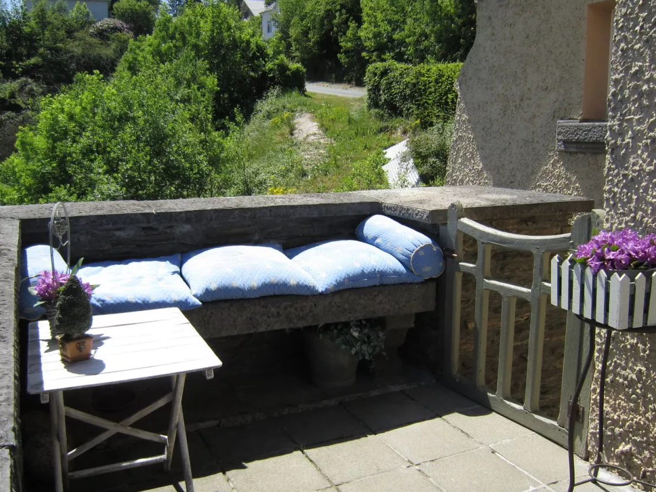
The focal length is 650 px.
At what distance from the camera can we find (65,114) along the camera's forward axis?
12.0 m

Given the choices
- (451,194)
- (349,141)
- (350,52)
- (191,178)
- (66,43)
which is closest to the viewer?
(451,194)

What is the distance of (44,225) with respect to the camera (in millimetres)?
3723

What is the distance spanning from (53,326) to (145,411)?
622 mm

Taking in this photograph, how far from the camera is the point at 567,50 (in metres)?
5.79

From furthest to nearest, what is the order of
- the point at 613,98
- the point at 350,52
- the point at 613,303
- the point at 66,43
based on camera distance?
1. the point at 66,43
2. the point at 350,52
3. the point at 613,98
4. the point at 613,303

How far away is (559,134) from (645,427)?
3527 millimetres

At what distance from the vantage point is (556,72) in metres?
5.93

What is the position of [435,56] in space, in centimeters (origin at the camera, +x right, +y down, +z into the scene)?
(360, -637, 2186)

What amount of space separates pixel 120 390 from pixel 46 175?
32.6 feet

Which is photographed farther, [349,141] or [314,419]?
[349,141]

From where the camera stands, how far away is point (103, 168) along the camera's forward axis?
423 inches

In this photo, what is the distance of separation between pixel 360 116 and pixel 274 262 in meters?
16.2

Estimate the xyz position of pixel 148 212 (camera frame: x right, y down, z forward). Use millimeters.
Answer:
(-1087, -200, 3870)

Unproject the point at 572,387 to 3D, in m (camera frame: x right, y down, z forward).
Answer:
(1.22, 0.71, 3.29)

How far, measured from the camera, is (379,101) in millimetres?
19070

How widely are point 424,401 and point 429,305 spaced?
0.58m

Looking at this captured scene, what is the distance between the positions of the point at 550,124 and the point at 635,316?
13.0ft

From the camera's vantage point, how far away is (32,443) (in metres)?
2.98

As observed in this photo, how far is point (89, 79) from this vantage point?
43.5 ft

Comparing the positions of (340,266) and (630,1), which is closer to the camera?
(630,1)

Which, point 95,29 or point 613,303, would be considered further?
point 95,29

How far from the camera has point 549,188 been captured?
6003mm
